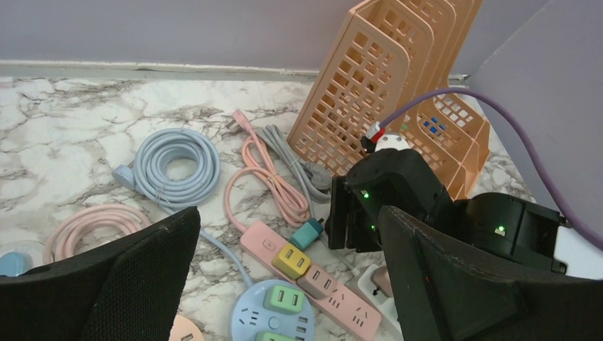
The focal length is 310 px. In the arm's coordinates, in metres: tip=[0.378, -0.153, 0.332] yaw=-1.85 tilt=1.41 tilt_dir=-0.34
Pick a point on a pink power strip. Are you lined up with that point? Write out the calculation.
Pink power strip: at (350, 312)
Going straight down, the gripper lands at: (221, 300)
Error right in the image ~ 0.175 m
Error up in the image ~ -0.013 m
Image right, in the arm's axes = (cos(yaw), sin(yaw)) = (cos(-1.85), sin(-1.85)) = (-0.276, -0.961)
Image up, in the arm's axes = (-sin(yaw), cos(yaw)) = (0.961, -0.276)
Move = error right * image right + error up * image up = 0.175 * (-0.276, -0.961) + (-0.013) * (0.961, -0.276) = (-0.061, -0.165) m
Target = tip + move = (0.378, -0.153) + (-0.061, -0.165) = (0.317, -0.318) m
Distance to move = sqrt((-0.061)**2 + (-0.165)**2) = 0.176 m
Lined up (within 0.02 m)? 0.176 >= 0.02, so no
